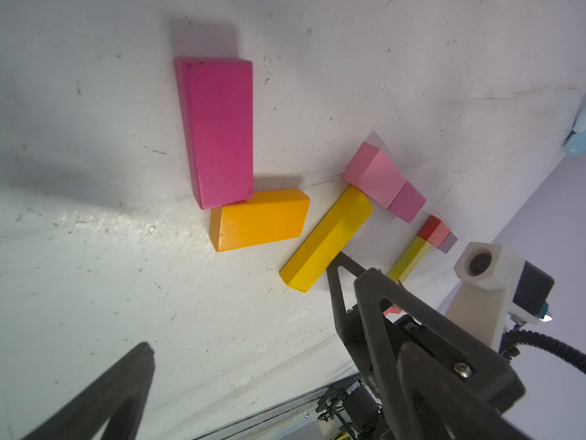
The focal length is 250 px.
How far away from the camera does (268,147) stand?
141 millimetres

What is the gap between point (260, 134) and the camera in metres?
0.133

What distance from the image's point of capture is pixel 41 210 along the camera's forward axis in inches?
3.71

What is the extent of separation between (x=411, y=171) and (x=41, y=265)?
274 mm

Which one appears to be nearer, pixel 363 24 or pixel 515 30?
pixel 363 24

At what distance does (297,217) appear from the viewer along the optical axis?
161 mm

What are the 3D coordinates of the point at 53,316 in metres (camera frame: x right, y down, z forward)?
(-0.121, 0.046, 0.118)

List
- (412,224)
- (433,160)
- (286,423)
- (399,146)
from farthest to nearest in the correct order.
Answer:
(286,423)
(412,224)
(433,160)
(399,146)

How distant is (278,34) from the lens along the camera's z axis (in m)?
0.113

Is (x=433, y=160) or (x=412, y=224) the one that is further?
(x=412, y=224)

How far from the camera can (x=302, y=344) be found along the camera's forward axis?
310mm

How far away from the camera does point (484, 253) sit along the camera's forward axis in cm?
20.2

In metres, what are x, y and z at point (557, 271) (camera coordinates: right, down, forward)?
(0.620, 0.114, 0.621)

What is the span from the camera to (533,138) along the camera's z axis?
0.410 metres

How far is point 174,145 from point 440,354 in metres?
0.177

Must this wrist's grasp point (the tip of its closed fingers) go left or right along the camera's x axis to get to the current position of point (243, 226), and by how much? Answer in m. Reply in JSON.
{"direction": "left", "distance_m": 0.023}

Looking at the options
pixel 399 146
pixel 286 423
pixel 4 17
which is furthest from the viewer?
pixel 286 423

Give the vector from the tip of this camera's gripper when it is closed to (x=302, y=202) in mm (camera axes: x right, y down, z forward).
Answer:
(11, -59, 61)

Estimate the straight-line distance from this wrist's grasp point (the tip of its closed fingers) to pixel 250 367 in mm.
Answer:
199

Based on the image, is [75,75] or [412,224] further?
[412,224]

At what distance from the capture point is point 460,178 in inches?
12.81

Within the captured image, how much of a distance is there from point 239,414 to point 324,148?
1.061ft

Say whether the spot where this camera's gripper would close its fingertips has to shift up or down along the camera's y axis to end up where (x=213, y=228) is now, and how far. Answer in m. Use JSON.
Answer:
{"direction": "up", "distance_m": 0.045}

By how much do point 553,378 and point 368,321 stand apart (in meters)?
0.764

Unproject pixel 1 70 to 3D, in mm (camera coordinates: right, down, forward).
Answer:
(-91, -44, 71)

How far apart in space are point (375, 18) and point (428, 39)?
0.180 ft
